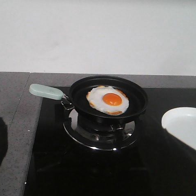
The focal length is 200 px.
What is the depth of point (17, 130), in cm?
44.5
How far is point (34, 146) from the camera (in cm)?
40.1
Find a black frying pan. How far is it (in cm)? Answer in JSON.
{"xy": [82, 90], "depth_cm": 46.3}
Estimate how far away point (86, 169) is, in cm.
35.9
